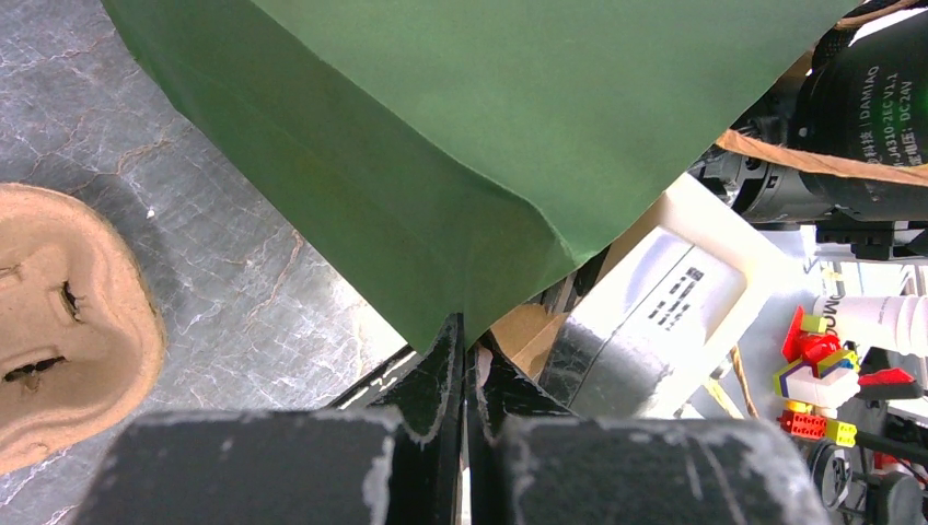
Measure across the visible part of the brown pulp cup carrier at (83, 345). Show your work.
Actual span ≈ 9.6 cm
Endpoints: (83, 205), (83, 439)
Span in the image = 439 − 205 = 234 px
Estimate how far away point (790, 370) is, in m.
0.69
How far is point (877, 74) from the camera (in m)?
0.12
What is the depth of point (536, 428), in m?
0.03
